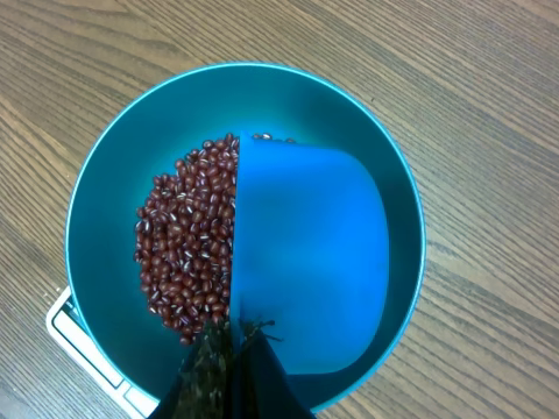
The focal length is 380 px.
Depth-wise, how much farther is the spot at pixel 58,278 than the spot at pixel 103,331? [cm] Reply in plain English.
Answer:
Around 9.7 cm deeper.
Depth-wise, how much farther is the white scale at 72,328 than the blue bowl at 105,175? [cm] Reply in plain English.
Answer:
Around 6.2 cm deeper.
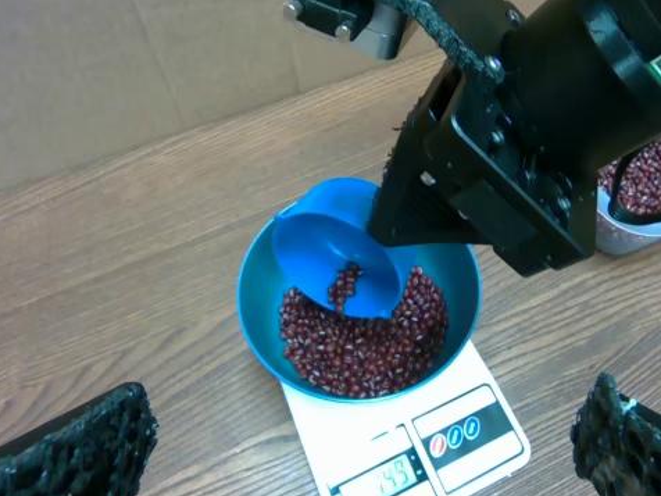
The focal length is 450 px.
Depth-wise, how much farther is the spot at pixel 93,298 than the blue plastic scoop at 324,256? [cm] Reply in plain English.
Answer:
Around 15.1 cm deeper.
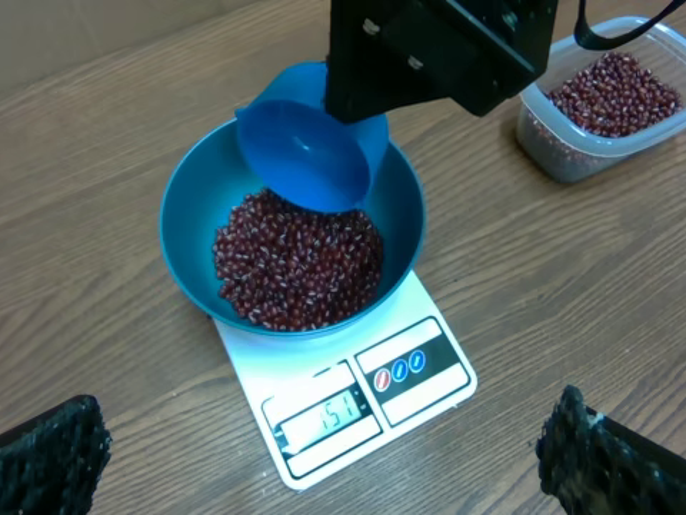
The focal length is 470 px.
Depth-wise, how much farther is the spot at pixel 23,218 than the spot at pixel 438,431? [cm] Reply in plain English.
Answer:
Around 7.3 cm deeper.
